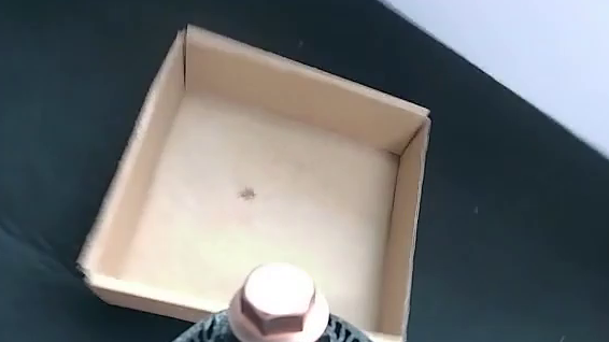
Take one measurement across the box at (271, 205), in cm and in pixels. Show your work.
Physical size ≈ 16.1 cm
Opposite edges: (124, 155), (413, 254)
Apparent size = sqrt((413 - 124)^2 + (254 - 155)^2) = 305 px
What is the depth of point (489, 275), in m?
0.318
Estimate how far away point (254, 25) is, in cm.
34.8
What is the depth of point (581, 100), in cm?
35.5
